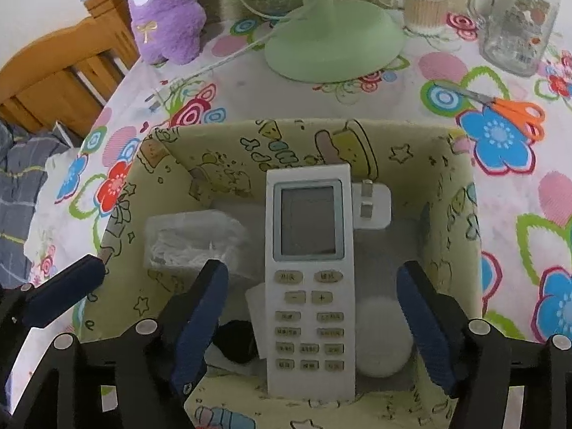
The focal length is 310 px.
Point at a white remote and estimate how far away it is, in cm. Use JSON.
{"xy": [309, 269], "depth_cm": 14.2}
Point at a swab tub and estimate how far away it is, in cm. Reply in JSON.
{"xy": [427, 2], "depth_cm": 29.5}
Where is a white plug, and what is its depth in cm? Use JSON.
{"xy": [370, 204], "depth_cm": 16.7}
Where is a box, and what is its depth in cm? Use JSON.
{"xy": [304, 128], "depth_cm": 16.2}
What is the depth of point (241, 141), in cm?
17.4
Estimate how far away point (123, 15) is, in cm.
39.7
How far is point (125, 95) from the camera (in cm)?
39.5
